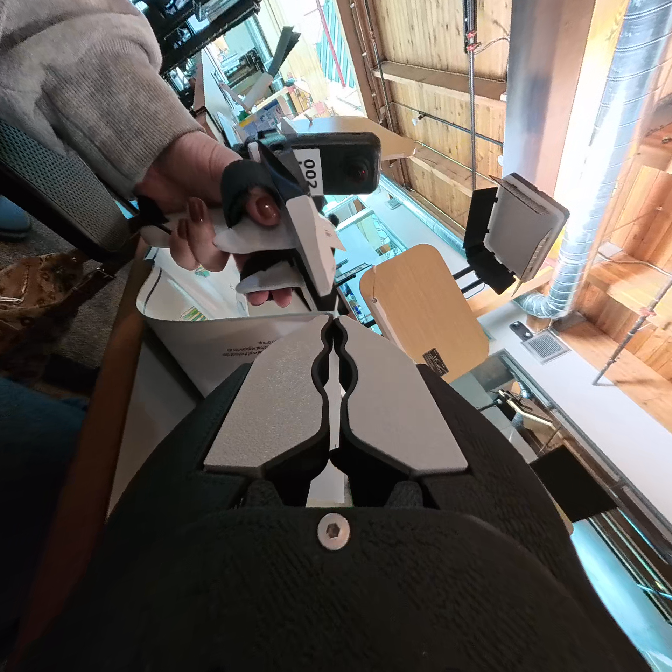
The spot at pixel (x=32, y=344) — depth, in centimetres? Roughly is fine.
42
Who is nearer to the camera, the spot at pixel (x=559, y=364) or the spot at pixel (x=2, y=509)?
spot at pixel (x=2, y=509)
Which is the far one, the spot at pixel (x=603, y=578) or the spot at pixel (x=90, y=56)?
spot at pixel (x=603, y=578)
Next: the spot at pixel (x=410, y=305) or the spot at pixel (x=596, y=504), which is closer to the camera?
spot at pixel (x=410, y=305)
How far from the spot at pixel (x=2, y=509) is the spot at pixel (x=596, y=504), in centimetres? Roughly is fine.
188
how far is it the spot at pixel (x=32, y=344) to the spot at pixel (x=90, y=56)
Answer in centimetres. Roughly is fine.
45
